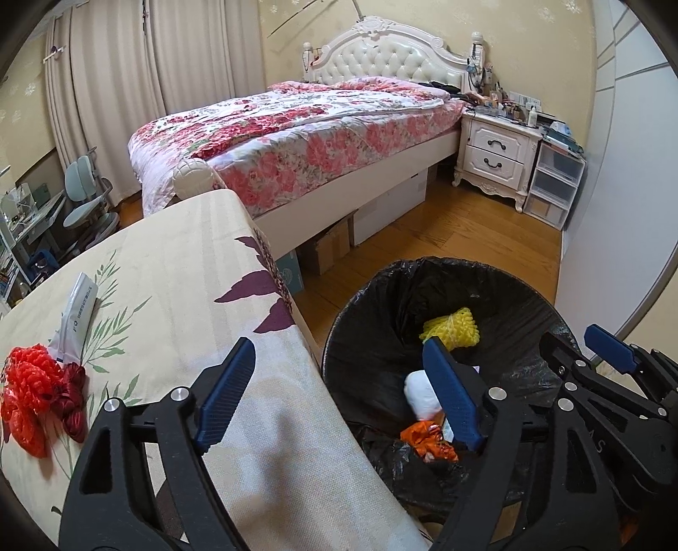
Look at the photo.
<question>the camera and the spot at column 393, row 381 more than 500 mm apart?
1) Yes
2) No</question>
<answer>2)</answer>
<question>Nearer to camera: the spot at column 384, row 193, or the spot at column 125, row 224?
1) the spot at column 384, row 193
2) the spot at column 125, row 224</question>
<answer>1)</answer>
<question>Which sits further from the lens, the spot at column 270, row 235 or the spot at column 165, row 91?
1) the spot at column 165, row 91
2) the spot at column 270, row 235</question>
<answer>1)</answer>
<question>quick q: the spot at column 269, row 129 under 200 mm from the cam?
1) No
2) Yes</question>
<answer>1)</answer>
